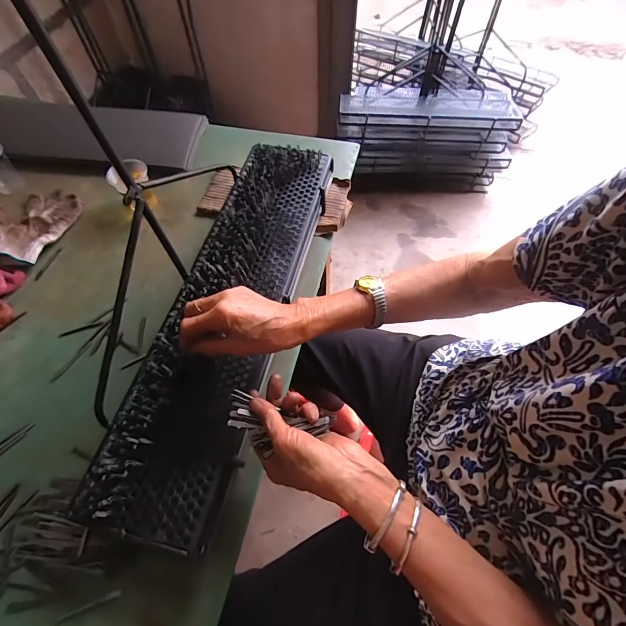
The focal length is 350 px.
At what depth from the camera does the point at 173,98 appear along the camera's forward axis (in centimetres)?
132.2

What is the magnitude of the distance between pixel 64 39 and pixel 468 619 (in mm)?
1710

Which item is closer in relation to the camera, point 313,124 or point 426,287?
point 426,287

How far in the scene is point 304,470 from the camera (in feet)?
0.97

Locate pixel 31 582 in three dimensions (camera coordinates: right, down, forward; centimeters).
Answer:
(-30.7, 29.4, 37.3)

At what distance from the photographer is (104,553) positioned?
384mm

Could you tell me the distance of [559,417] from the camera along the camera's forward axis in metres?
0.24

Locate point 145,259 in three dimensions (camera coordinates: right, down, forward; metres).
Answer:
(-0.280, -0.089, 0.587)

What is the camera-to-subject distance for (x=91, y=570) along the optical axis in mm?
376

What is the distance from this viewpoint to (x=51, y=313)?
550 mm

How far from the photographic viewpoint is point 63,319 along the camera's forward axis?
543mm

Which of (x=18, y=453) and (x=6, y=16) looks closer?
(x=18, y=453)

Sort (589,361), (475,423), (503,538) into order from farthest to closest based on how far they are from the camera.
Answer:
1. (475,423)
2. (503,538)
3. (589,361)

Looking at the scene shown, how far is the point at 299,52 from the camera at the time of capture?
1441mm

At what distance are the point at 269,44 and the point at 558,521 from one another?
164.9 centimetres

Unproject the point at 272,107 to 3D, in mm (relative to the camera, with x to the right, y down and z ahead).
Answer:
(-171, -864, 1504)

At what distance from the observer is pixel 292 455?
0.31 meters

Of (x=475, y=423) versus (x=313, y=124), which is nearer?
(x=475, y=423)

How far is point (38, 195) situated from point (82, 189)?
0.08 m

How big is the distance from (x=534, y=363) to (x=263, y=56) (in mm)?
1529

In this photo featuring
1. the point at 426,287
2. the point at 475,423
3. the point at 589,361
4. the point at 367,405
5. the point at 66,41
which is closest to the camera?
the point at 589,361

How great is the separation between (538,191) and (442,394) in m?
1.96

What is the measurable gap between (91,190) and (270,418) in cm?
62.0
